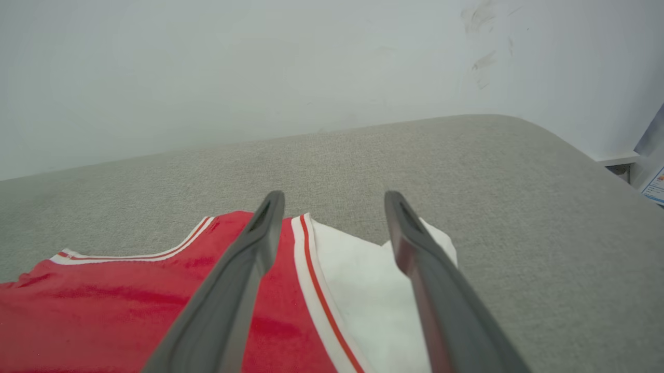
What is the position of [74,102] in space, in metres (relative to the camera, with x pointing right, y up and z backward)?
(-0.548, 0.171, -0.517)

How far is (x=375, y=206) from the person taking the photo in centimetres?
23.4

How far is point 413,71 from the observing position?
50.8 cm

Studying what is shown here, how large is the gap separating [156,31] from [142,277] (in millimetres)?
470

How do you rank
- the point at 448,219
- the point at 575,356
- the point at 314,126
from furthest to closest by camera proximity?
the point at 314,126 → the point at 448,219 → the point at 575,356

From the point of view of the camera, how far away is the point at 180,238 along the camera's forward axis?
228 millimetres

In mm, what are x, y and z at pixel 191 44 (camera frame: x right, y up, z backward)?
(-259, 258, -464)

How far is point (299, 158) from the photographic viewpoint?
32.1cm

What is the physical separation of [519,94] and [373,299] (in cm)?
60.3

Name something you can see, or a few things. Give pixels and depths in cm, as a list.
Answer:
- pale wall (259, 67): 49.3 cm

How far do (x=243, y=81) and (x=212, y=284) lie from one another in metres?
0.519

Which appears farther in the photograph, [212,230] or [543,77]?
[543,77]

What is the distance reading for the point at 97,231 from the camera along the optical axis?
0.249 metres

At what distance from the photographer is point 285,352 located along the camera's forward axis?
0.146 meters

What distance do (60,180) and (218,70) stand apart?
0.317 metres

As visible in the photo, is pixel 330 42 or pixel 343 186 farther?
pixel 330 42

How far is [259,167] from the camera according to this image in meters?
0.314

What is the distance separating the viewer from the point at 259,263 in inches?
3.07
